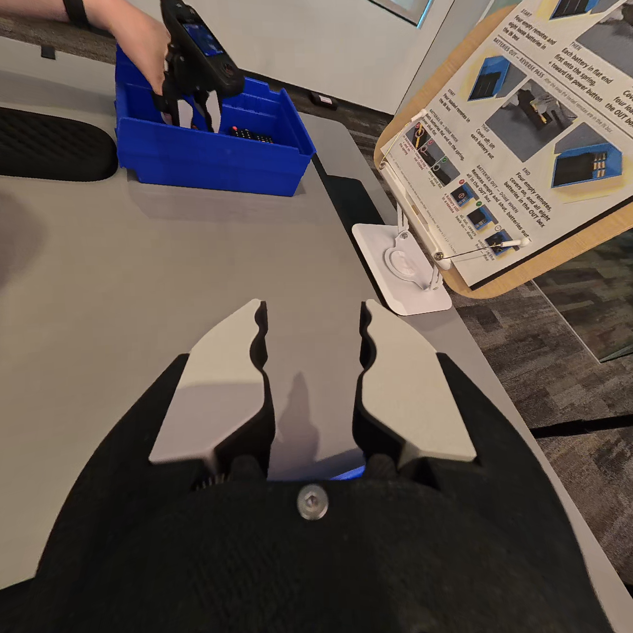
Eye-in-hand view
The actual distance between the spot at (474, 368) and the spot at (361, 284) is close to 0.252 m.
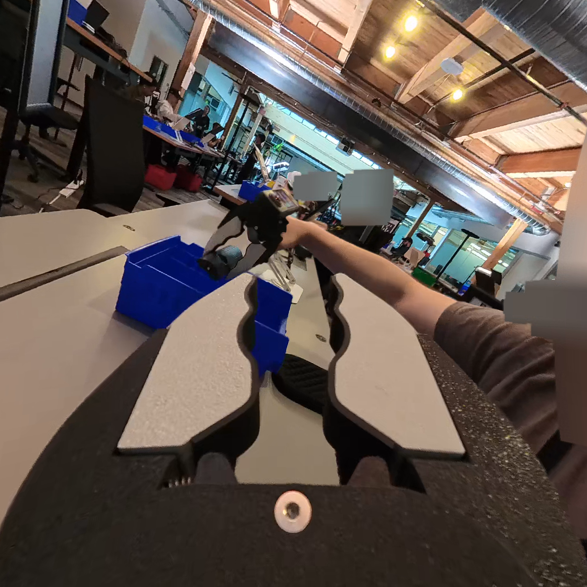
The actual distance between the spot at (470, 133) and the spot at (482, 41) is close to 2.077 m.
